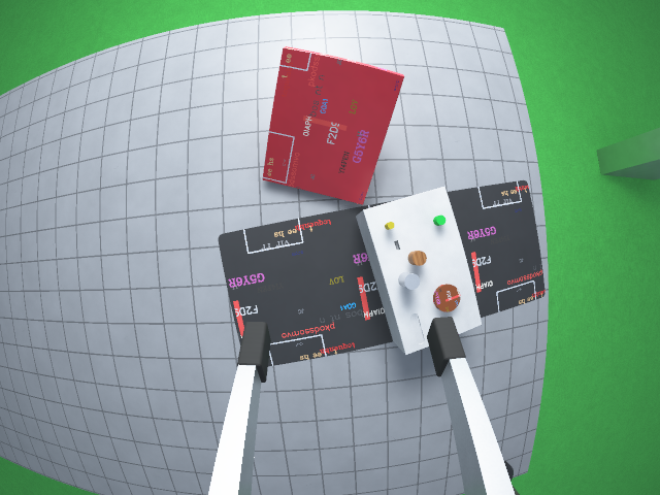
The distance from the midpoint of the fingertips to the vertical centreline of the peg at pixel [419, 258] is 0.11 m.
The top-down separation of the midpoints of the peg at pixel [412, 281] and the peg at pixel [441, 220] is 0.09 m.
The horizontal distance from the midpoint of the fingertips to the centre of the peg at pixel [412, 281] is 0.10 m.
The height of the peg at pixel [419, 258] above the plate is 0.02 m.
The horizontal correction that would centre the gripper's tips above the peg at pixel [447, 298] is 0.16 m.
